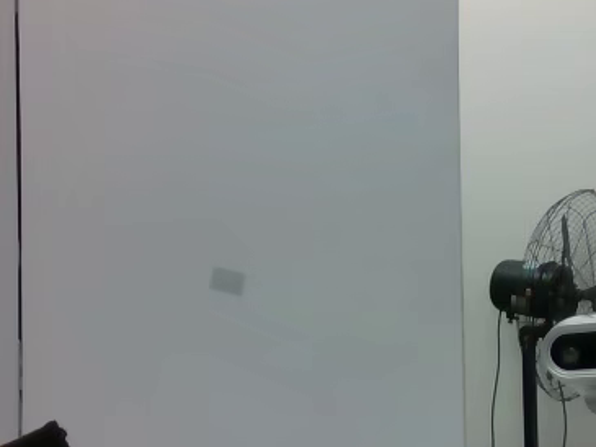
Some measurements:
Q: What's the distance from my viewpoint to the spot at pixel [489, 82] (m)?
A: 2.502 m
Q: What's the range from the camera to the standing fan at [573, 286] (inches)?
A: 98.6 in
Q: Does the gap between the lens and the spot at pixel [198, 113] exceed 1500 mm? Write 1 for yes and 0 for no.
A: 0
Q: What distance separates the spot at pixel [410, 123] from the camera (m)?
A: 0.829 m
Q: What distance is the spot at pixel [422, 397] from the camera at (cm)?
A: 82.2 cm
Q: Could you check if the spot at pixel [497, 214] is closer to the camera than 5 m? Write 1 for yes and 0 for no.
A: 1
